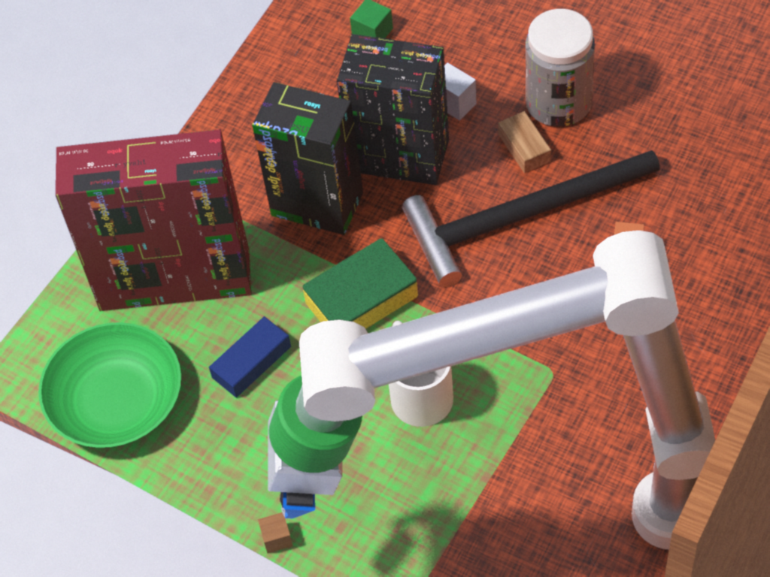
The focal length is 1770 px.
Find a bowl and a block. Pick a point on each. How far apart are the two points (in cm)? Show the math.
Bowl: pixel (109, 385), depth ≈ 188.8 cm
Block: pixel (250, 357), depth ≈ 186.9 cm
Difference in the image plane ≈ 15.4 cm
Depth difference = 188.8 − 186.9 = 1.9 cm
Total distance = √(difference in the image plane² + depth difference²) = √(15.4² + 1.9²) = 15.5 cm
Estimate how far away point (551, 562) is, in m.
1.750
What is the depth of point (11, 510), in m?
2.771
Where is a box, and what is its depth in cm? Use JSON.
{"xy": [397, 107], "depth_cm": 189.8}
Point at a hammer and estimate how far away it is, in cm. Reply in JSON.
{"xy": [513, 211], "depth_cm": 195.0}
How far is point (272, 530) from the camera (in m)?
1.759
